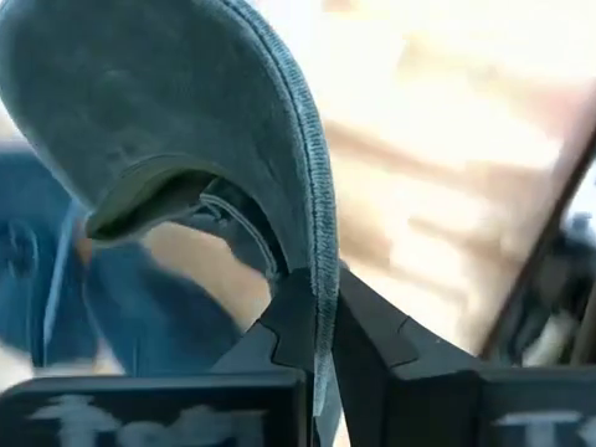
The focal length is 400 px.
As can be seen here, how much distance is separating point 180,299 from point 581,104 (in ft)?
1.184

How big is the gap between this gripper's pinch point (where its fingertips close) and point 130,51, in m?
0.115

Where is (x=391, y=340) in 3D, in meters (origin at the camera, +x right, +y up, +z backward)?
(0.016, -0.019, -0.067)

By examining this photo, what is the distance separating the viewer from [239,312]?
37.1 centimetres

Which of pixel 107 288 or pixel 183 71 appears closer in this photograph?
pixel 183 71

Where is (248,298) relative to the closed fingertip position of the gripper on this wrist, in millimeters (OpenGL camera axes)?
(-53, -50, -257)

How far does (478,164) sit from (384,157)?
0.236ft

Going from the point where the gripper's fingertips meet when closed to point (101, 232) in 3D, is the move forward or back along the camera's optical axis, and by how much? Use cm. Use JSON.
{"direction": "forward", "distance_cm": 9.3}

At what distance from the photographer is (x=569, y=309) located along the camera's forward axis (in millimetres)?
250

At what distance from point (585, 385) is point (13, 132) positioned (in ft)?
1.608

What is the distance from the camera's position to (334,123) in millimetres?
334

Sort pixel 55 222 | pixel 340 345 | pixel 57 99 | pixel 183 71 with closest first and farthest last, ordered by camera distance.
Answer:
pixel 340 345, pixel 183 71, pixel 57 99, pixel 55 222

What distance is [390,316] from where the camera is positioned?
7.7 cm

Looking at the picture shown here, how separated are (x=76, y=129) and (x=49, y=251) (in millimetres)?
242

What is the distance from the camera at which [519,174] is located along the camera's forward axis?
310 millimetres

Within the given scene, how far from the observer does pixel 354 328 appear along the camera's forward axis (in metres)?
0.075

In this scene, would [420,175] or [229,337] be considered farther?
[229,337]

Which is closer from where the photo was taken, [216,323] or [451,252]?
[451,252]

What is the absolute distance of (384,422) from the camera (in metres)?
0.062

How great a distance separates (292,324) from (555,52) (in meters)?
0.324

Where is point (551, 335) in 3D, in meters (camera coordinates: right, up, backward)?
(0.191, -0.084, -0.306)

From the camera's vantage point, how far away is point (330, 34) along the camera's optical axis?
12.85 inches

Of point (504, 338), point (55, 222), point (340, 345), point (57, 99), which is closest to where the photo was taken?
point (340, 345)

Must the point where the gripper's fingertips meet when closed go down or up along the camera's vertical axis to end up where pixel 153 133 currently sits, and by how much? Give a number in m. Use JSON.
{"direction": "up", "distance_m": 0.058}

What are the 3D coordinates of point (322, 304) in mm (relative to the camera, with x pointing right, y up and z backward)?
(5, -18, -91)

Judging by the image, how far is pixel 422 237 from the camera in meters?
0.331

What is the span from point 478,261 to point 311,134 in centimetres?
27.4
